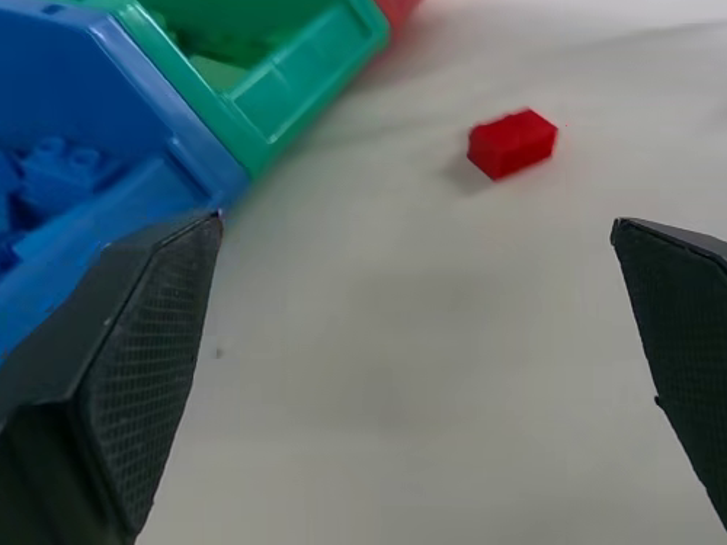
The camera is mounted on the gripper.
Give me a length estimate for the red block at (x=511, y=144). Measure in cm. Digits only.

3.7

